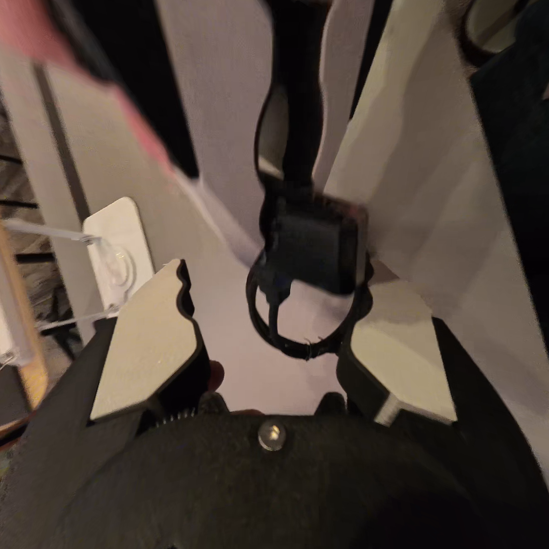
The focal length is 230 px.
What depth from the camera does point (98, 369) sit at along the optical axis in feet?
0.217

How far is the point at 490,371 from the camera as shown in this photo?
215 millimetres

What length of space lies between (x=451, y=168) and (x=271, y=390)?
0.328m

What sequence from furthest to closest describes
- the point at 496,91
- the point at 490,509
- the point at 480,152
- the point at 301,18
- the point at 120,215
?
1. the point at 120,215
2. the point at 496,91
3. the point at 480,152
4. the point at 301,18
5. the point at 490,509

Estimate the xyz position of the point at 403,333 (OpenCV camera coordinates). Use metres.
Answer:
(0.043, 0.020, 0.077)

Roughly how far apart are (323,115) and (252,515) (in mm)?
105

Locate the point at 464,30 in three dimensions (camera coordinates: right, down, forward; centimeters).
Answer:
(54.7, -70.2, 66.3)

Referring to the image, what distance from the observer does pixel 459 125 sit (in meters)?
0.199

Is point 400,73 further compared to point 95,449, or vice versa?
point 400,73

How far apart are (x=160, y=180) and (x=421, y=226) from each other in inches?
14.21

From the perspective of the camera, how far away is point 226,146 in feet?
0.198

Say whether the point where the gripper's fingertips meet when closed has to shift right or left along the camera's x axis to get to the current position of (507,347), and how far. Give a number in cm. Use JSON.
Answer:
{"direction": "right", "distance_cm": 20.9}

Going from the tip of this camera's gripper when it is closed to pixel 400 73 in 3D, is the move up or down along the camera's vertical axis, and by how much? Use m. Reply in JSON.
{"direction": "up", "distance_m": 0.174}

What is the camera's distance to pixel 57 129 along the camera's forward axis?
1.483 ft

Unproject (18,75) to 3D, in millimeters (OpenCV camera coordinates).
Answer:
(-533, -415, 480)

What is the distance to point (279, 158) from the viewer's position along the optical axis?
102 millimetres

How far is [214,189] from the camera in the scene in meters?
0.065

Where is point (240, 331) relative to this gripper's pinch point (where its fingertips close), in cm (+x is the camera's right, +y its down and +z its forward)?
(-4.9, 9.3, 19.2)

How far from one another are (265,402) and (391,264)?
0.256 m

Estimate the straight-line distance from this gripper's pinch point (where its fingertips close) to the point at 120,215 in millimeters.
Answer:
387

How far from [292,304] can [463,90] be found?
25.7cm

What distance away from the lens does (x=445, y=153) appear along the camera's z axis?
0.677ft

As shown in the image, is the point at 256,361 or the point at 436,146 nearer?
the point at 436,146

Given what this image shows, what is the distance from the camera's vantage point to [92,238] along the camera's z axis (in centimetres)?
42.2

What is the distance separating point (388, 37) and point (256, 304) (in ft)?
0.995

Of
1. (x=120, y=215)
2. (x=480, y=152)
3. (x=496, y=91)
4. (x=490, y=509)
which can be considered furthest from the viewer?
(x=120, y=215)

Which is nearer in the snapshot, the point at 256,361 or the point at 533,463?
the point at 533,463
